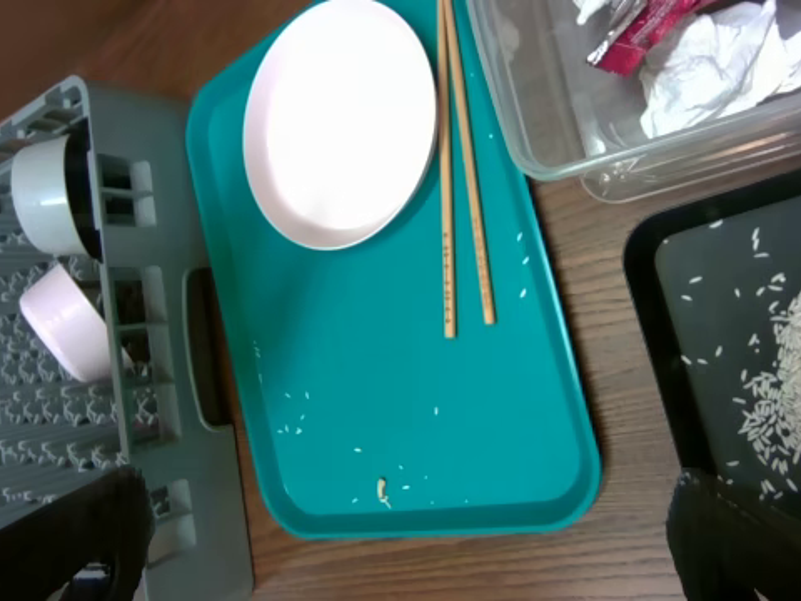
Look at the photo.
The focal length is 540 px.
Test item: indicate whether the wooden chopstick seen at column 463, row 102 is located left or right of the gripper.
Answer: Right, that's it.
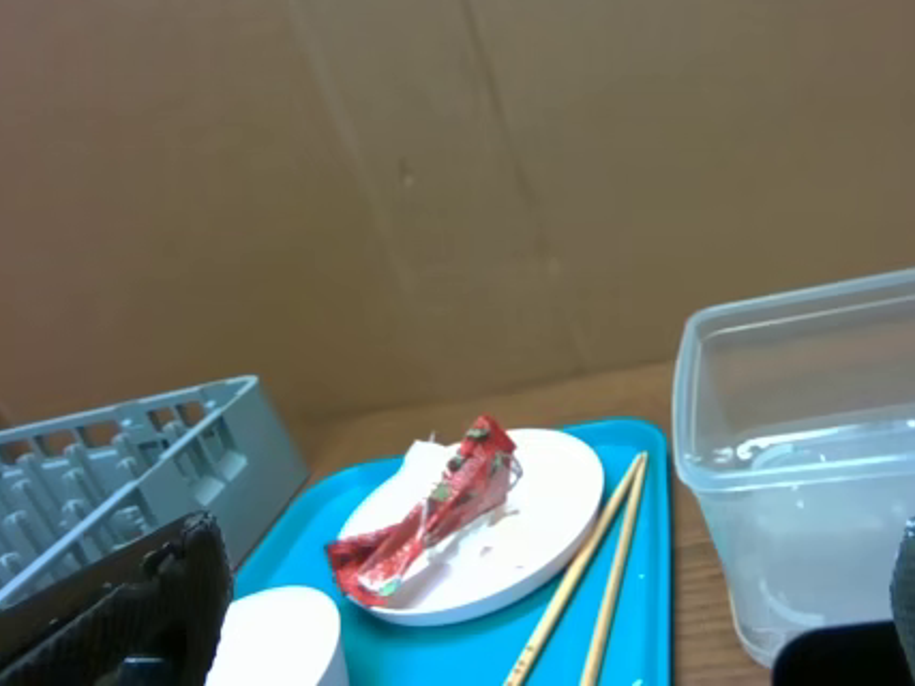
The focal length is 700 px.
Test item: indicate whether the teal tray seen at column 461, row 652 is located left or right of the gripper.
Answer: Left, that's it.
